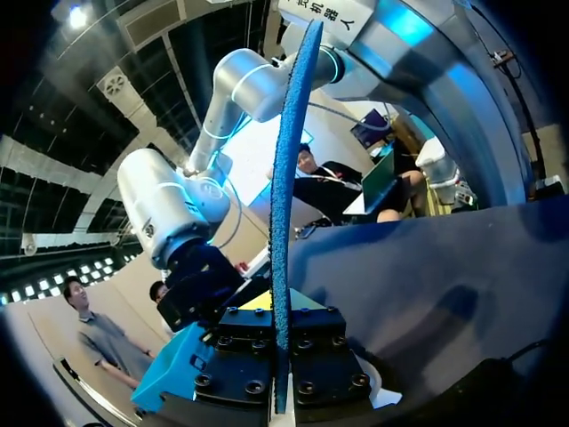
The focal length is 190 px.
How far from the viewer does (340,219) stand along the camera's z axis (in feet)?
4.412

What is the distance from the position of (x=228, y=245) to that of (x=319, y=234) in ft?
5.564

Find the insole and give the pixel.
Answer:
(286,205)

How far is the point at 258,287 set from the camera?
0.186 metres

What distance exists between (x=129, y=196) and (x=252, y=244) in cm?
213.7

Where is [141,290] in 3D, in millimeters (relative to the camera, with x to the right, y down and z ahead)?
(-1849, 951, 1812)

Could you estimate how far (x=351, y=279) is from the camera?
0.378m

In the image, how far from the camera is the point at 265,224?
228.8 cm

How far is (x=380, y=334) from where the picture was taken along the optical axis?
20.3cm

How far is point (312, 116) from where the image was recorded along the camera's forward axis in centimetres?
227.0

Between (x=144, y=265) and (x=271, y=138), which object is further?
(x=144, y=265)

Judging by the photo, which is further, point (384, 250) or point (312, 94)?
point (312, 94)

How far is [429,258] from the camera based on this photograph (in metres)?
0.233

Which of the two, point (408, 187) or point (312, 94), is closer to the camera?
point (408, 187)

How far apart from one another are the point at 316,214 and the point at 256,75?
178.5cm

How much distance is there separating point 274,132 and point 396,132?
5.587 ft

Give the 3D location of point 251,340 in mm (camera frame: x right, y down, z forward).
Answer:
(-13, 52, 67)

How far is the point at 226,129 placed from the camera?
0.468 meters
